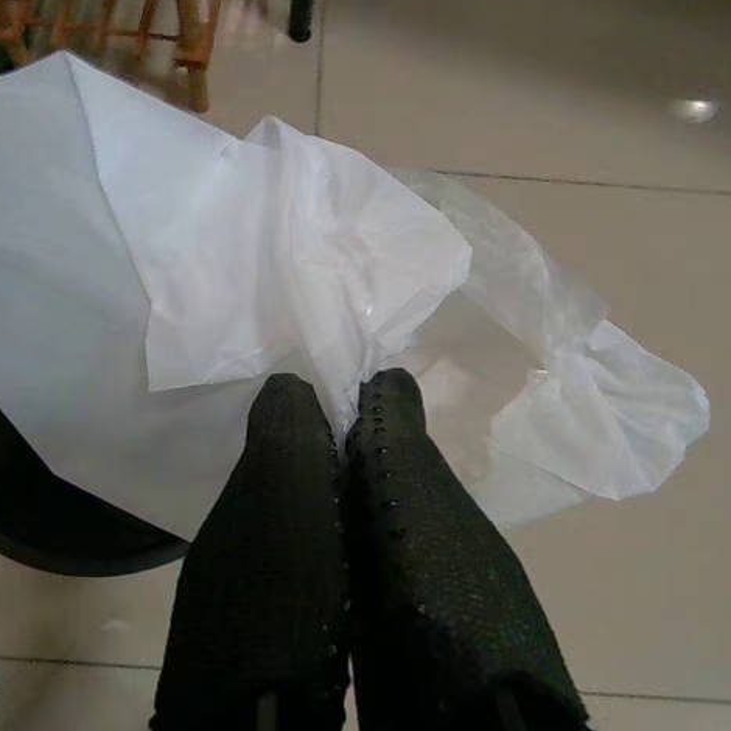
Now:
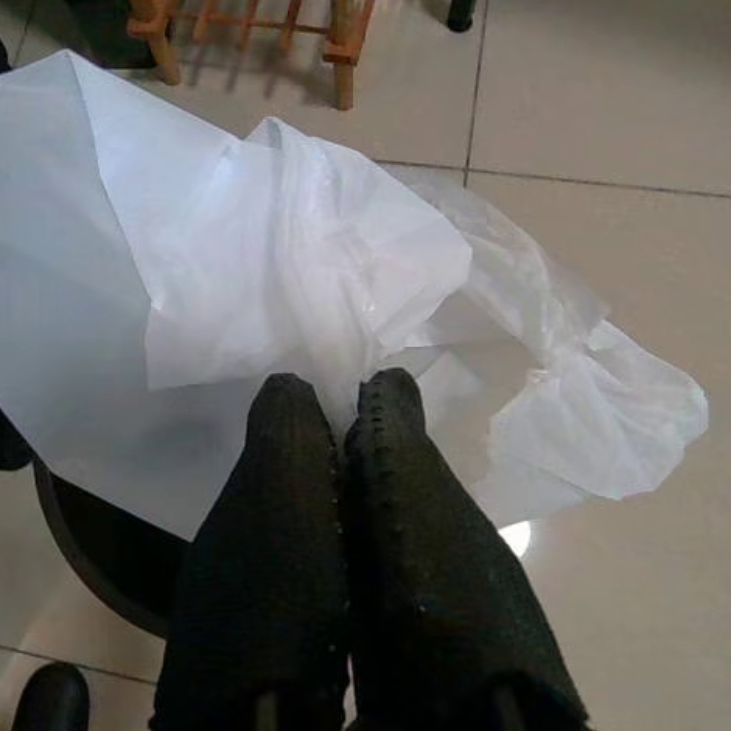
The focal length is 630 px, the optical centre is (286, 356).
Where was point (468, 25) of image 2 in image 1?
[308, 36]
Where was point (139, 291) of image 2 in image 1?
moved
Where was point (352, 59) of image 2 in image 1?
[202, 64]
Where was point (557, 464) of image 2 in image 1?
moved
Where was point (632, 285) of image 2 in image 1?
hidden
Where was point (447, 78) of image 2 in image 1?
[291, 81]
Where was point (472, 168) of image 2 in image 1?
hidden
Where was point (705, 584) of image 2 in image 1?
hidden
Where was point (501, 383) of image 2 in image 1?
moved
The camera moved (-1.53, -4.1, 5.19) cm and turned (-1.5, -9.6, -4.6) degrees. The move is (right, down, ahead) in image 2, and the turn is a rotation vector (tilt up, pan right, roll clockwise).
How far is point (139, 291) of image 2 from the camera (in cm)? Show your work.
Match in image 1: it moved, so can't triangulate
Depth ≈ 11.3 cm
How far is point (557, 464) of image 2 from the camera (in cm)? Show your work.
Match in image 1: it moved, so can't triangulate
Depth ≈ 13.9 cm
